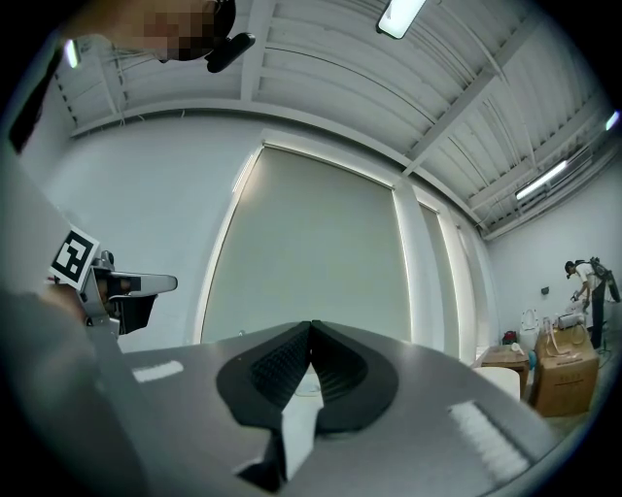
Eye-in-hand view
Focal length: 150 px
Q: How far away does the spot at 368,142 sit from the point where this was shot? (Unit: m) Tell me briefly.
A: Somewhere near 1.27 m.
Q: Compute the norm of the vector from the spot at 368,142 to the spot at 413,169. (Unit: m) Tell me briefly.
A: 0.69 m
Q: Estimate depth: the spot at 413,169. (Unit: m) Answer in a sentence.
A: It's 1.46 m away.
Q: Is the camera more than 3.1 m away from the spot at 375,172?
A: Nope.
Q: Can you tell me which is farther away, the spot at 428,270 or the spot at 334,135? Answer in a sentence.
A: I think the spot at 334,135.
Q: Which lies at the greater depth: the spot at 417,300 or the spot at 220,221? Answer in a sentence.
A: The spot at 417,300 lies farther out.
Q: The spot at 375,172 from the spot at 220,221, distance? (Unit: m) Tell me briefly.
A: Close to 1.59 m.
